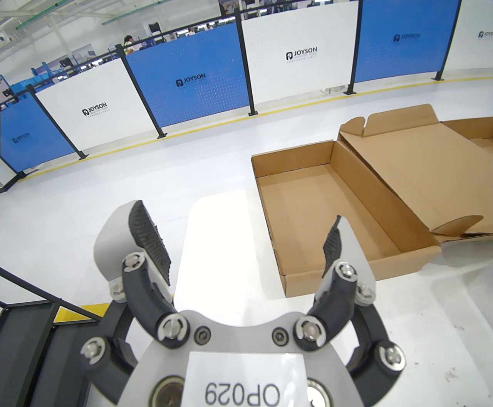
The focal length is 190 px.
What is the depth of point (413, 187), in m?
0.315
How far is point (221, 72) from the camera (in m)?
2.472
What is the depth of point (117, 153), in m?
2.617
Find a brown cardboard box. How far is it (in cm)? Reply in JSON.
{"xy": [310, 184], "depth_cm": 44.8}
